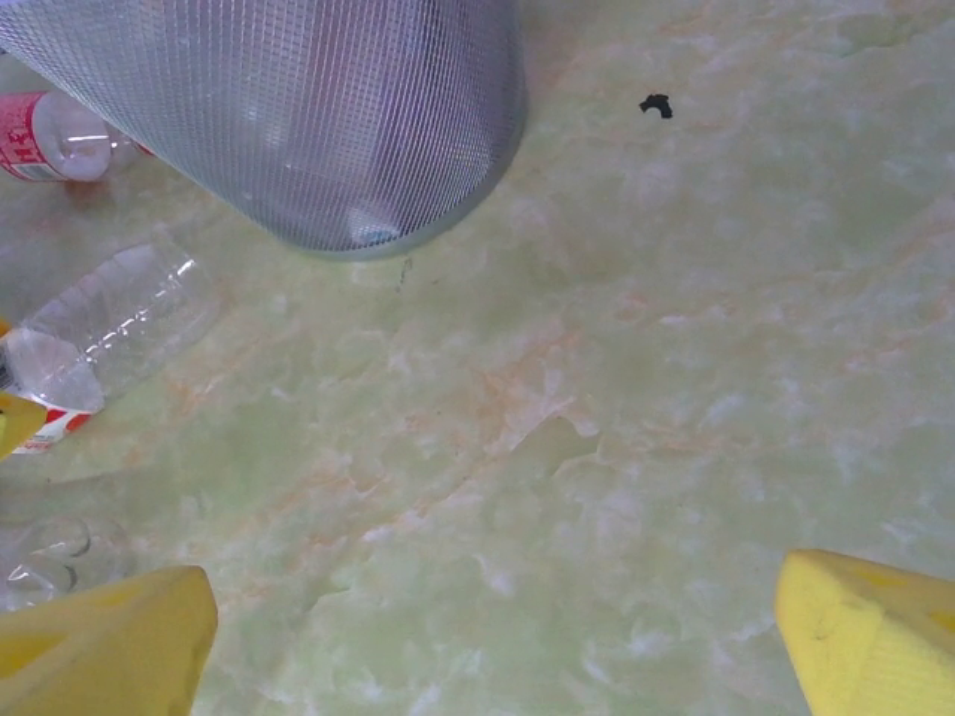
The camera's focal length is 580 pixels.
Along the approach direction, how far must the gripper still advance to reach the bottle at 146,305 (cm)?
31.5 cm ahead.
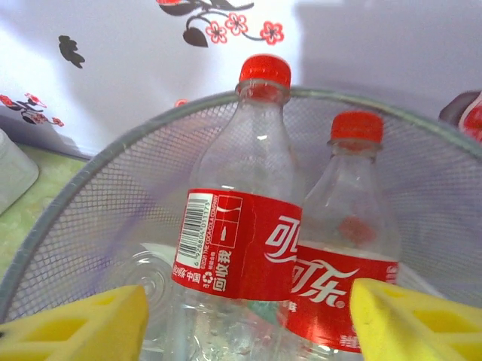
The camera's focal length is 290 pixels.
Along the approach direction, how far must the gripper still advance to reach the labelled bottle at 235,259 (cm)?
3.0 cm ahead.
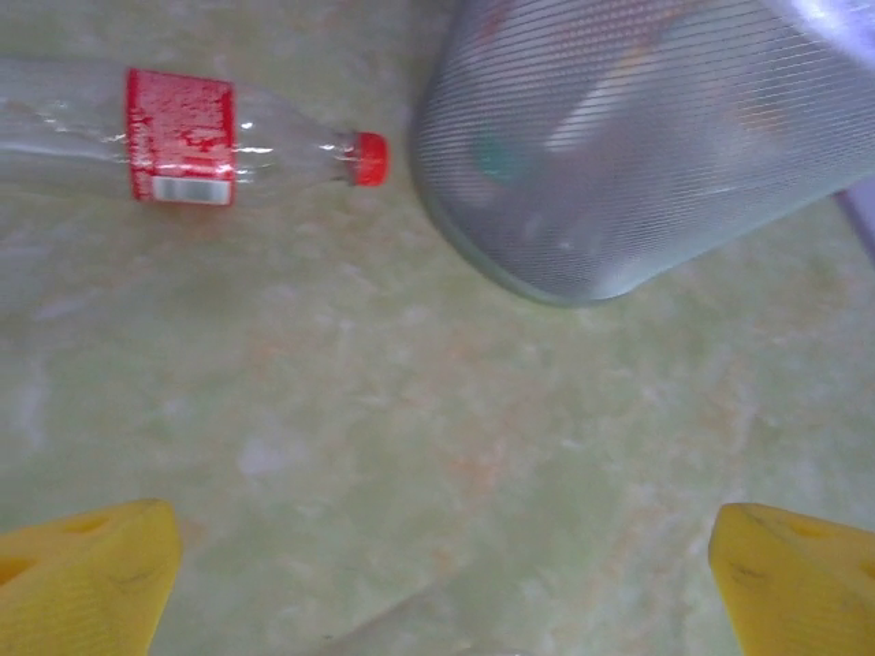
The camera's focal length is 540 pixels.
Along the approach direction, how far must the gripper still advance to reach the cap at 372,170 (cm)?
23.6 cm ahead.
